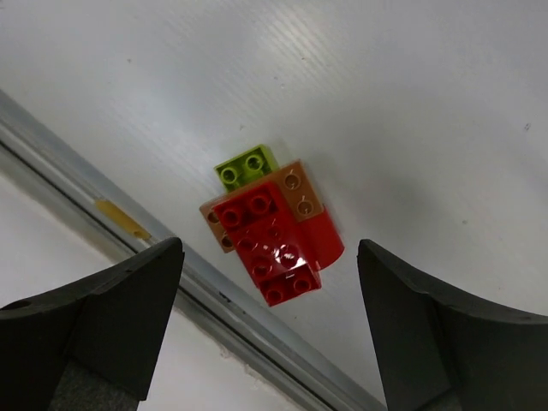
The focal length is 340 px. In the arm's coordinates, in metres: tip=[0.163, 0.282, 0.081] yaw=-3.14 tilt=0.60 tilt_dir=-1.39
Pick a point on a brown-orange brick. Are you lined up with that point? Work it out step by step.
Brown-orange brick: pixel (300, 189)
Going straight down, the gripper lands at: (274, 231)
Gap right in the picture ≈ 0.010 m
Gap up in the picture ≈ 0.017 m
Picture right, in the arm's axes = (cos(yaw), sin(yaw)) = (cos(-3.14), sin(-3.14)) = (-1.000, -0.002)
Picture up, in the arm's axes = (-sin(yaw), cos(yaw)) = (0.002, -1.000)
Move = gap right * picture right + gap up * picture up = 0.010 * (-1.000, -0.002) + 0.017 * (0.002, -1.000) = (-0.010, -0.017) m
Goal = tip + move = (0.163, 0.282) + (-0.010, -0.017) = (0.153, 0.265) m
Distance to move = sqrt((-0.010)^2 + (-0.017)^2) = 0.01972 m
Lined up (within 0.02 m)? 0.01972 < 0.02, so yes
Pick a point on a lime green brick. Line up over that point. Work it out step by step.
Lime green brick: pixel (247, 166)
Going straight down, the gripper lands at: (274, 231)
Gap right in the picture ≈ -0.019 m
Gap up in the picture ≈ 0.028 m
Picture right, in the arm's axes = (cos(yaw), sin(yaw)) = (cos(-3.14), sin(-3.14)) = (-1.000, -0.002)
Picture up, in the arm's axes = (-sin(yaw), cos(yaw)) = (0.002, -1.000)
Move = gap right * picture right + gap up * picture up = -0.019 * (-1.000, -0.002) + 0.028 * (0.002, -1.000) = (0.019, -0.028) m
Goal = tip + move = (0.163, 0.282) + (0.019, -0.028) = (0.182, 0.254) m
Distance to move = sqrt(0.019^2 + (-0.028)^2) = 0.034 m
Lined up before moving (within 0.02 m)? 0.034 >= 0.02, so no
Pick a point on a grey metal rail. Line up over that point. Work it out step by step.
Grey metal rail: pixel (233, 308)
Going straight down, the gripper lands at: (274, 231)
Gap right in the picture ≈ -0.039 m
Gap up in the picture ≈ -0.080 m
Picture right, in the arm's axes = (cos(yaw), sin(yaw)) = (cos(-3.14), sin(-3.14)) = (-1.000, -0.002)
Picture up, in the arm's axes = (-sin(yaw), cos(yaw)) = (0.002, -1.000)
Move = gap right * picture right + gap up * picture up = -0.039 * (-1.000, -0.002) + (-0.080) * (0.002, -1.000) = (0.039, 0.080) m
Goal = tip + move = (0.163, 0.282) + (0.039, 0.080) = (0.202, 0.362) m
Distance to move = sqrt(0.039^2 + 0.080^2) = 0.089 m
Lined up before moving (within 0.02 m)? 0.089 >= 0.02, so no
